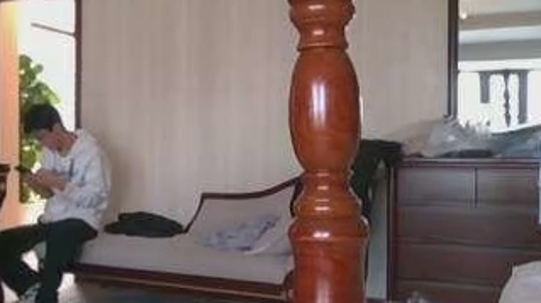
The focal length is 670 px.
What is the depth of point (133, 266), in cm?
355.7
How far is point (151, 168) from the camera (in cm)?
436.0
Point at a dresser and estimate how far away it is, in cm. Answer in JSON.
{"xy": [467, 225], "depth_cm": 305.6}
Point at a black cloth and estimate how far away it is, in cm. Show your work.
Position in the image: (63, 237)
Edge pixels: (13, 288), (54, 222)
Size in pixels = sqrt((54 - 13)^2 + (288 - 222)^2) = 78 px
Real size: about 45.0 cm
Depth = focal length * real size / size in pixels = 670 * 45.0 / 78 = 386.5 cm
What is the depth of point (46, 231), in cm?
363.5
